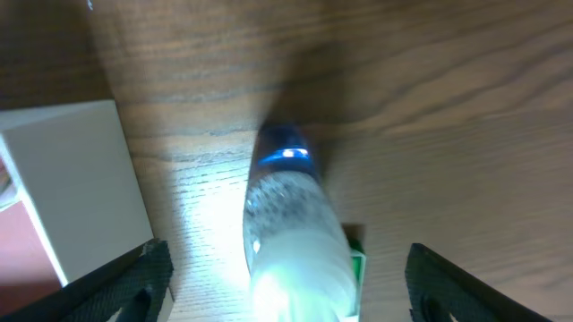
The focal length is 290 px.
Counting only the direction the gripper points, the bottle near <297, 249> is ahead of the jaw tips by 0.7 cm.
